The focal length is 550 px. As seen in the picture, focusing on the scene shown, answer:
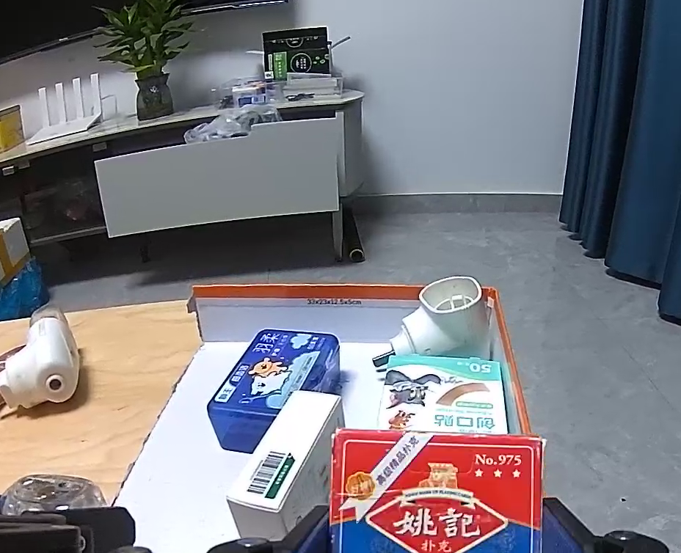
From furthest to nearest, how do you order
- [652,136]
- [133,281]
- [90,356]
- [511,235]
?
1. [511,235]
2. [133,281]
3. [652,136]
4. [90,356]

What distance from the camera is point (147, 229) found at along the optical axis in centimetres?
133.6

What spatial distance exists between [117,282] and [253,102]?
0.635 m

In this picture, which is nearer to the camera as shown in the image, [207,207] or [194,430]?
[194,430]

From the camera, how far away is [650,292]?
129.0 centimetres

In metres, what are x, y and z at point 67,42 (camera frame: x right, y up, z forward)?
(-0.871, 0.766, 1.454)

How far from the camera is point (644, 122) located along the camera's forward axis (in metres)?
1.186

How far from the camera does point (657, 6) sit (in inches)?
41.47

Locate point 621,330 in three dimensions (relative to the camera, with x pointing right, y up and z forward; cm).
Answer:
(63.8, -10.7, 112.6)

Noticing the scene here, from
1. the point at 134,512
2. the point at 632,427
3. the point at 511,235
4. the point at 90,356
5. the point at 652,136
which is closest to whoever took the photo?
the point at 134,512

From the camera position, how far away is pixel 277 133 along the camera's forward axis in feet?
4.143

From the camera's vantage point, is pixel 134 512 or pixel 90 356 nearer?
pixel 134 512

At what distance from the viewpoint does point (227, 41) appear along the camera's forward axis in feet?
5.173

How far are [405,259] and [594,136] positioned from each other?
0.665 m

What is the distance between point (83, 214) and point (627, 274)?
5.107 feet

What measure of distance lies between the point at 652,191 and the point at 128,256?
1534 mm

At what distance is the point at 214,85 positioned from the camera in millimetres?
1634

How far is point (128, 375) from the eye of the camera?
0.398 metres

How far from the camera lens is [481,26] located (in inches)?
60.73

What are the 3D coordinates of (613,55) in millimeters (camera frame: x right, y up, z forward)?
(699, 640, 1272)

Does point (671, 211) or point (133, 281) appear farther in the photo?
point (133, 281)

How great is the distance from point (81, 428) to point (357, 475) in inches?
11.54

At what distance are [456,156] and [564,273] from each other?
566 mm
